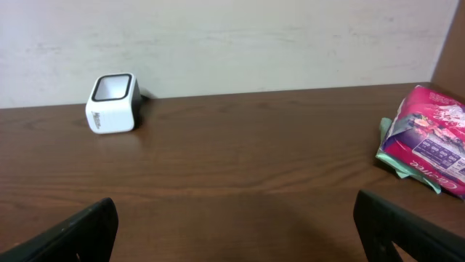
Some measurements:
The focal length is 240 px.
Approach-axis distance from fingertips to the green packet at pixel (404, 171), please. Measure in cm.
About 19.4 centimeters.
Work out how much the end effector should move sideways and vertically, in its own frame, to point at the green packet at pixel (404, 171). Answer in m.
Right: 0.234 meters; down: 0.111 meters.
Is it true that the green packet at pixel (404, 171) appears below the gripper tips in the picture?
No.
